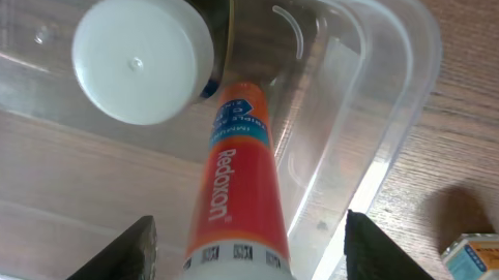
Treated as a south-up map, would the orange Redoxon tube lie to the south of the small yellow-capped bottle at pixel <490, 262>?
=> yes
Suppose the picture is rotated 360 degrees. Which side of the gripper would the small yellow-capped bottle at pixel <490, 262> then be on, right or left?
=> right
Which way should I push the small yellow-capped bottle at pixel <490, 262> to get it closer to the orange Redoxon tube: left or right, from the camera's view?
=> left
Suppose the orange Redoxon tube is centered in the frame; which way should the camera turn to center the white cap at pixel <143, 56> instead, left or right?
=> left
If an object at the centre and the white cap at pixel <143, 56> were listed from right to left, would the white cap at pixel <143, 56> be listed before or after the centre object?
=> after
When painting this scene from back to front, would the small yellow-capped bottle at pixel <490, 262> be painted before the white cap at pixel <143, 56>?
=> yes
